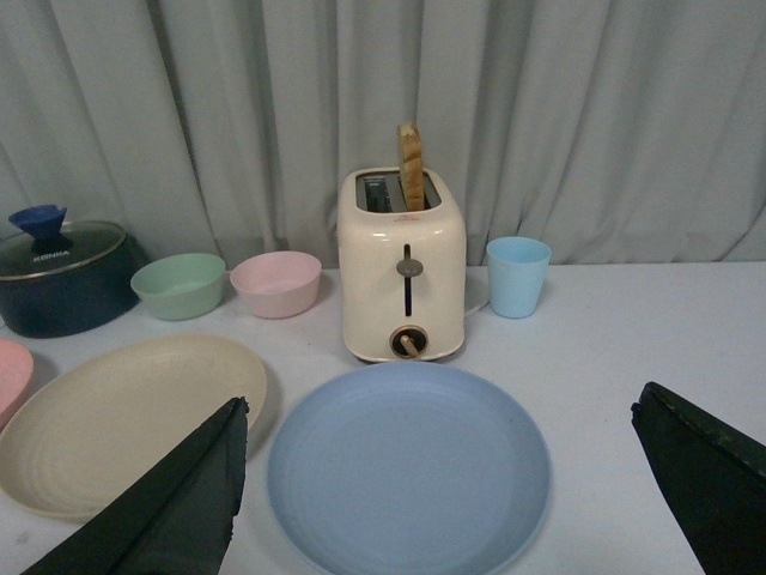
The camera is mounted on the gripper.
Q1. Suppose the green bowl at x=198, y=272 gets bumped rightward in the photo. Does that move it toward the centre?
A1. yes

Q2. With pixel x increasing to the right, is the beige plate at x=93, y=430's x-coordinate minus the image centre's x positive or negative?
A2. negative

